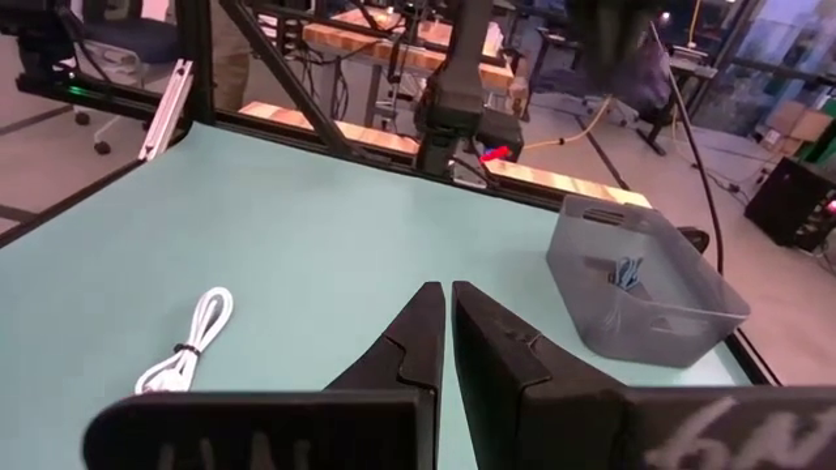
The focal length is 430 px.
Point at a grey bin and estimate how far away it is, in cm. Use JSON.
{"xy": [660, 324], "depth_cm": 38.3}
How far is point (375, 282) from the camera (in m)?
0.437
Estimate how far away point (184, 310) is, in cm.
36.1
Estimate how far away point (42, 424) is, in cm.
26.4
